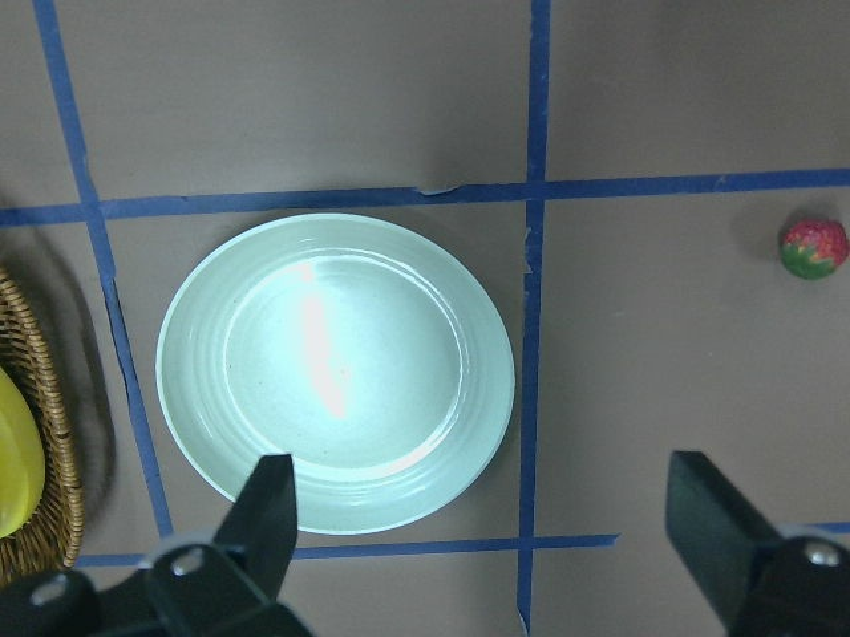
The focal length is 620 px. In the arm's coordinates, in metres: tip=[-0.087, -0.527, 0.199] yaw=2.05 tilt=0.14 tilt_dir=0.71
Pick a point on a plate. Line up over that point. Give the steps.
Plate: pixel (332, 341)
Where the gripper would land: (452, 275)
Error right in the image ≈ -0.068 m
Error up in the image ≈ -0.042 m
Image right, in the arm's axes = (cos(yaw), sin(yaw)) = (cos(2.05), sin(2.05)) = (-0.461, 0.887)
Image up, in the arm's axes = (-sin(yaw), cos(yaw)) = (-0.887, -0.461)
Move = error right × image right + error up × image up = -0.068 × (-0.461, 0.887) + (-0.042) × (-0.887, -0.461) = (0.069, -0.041) m
Target = tip + move = (-0.087, -0.527) + (0.069, -0.041) = (-0.018, -0.568) m
Length of the move = √(0.069² + (-0.041)²) = 0.080 m
Lined up to begin with (within 0.02 m)? 0.080 ≥ 0.02, so no
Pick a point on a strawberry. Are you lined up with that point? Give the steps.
Strawberry: pixel (816, 246)
Where the gripper would land: (452, 275)
Error right in the image ≈ 0.189 m
Error up in the image ≈ 0.014 m
Image right, in the arm's axes = (cos(yaw), sin(yaw)) = (cos(2.05), sin(2.05)) = (-0.461, 0.887)
Image up, in the arm's axes = (-sin(yaw), cos(yaw)) = (-0.887, -0.461)
Move = error right × image right + error up × image up = 0.189 × (-0.461, 0.887) + 0.014 × (-0.887, -0.461) = (-0.100, 0.161) m
Target = tip + move = (-0.087, -0.527) + (-0.100, 0.161) = (-0.187, -0.366) m
Length of the move = √((-0.100)² + 0.161²) = 0.190 m
Lined up (within 0.02 m)? 0.190 ≥ 0.02, so no
